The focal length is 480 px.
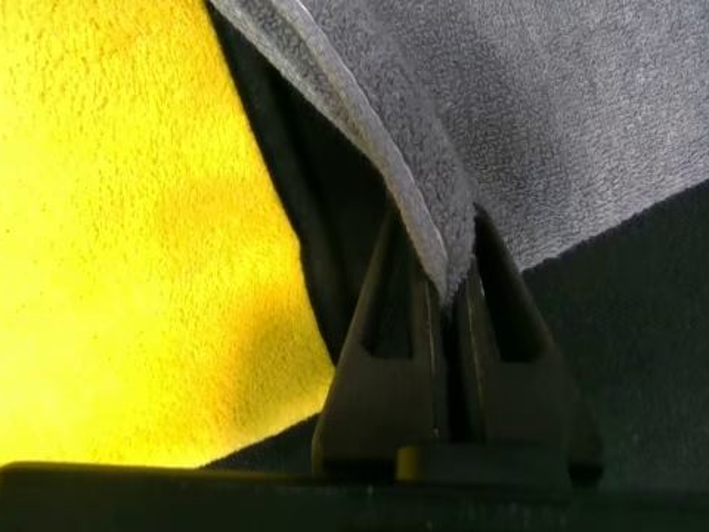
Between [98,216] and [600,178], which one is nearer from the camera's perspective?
[98,216]

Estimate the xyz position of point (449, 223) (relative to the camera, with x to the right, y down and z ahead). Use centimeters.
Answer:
(1.8, -0.8, 9.0)

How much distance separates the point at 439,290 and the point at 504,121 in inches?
2.30

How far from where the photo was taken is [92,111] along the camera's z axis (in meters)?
0.10

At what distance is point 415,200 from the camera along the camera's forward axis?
88 millimetres

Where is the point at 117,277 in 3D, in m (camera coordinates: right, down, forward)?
(-0.051, 0.002, 0.105)

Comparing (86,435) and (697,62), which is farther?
(697,62)

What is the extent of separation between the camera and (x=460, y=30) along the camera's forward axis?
0.12 meters

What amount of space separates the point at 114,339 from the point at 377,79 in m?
0.08

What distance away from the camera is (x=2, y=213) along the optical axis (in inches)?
3.87

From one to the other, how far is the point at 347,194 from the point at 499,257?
39 millimetres

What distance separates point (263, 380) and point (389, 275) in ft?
0.14

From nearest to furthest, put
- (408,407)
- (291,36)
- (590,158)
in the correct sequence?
1. (408,407)
2. (291,36)
3. (590,158)

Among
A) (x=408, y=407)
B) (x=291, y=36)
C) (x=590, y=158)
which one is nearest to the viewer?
(x=408, y=407)

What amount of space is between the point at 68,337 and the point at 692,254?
0.18 m

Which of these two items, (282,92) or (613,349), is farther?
(613,349)

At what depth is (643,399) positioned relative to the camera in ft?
0.51

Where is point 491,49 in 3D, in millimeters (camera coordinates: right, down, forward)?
(35, -55, 120)

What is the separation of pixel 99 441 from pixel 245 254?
52mm

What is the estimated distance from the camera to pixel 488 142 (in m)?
0.12

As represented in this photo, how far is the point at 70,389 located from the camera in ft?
0.35

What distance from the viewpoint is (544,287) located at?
0.453ft

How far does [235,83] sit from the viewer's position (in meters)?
0.10
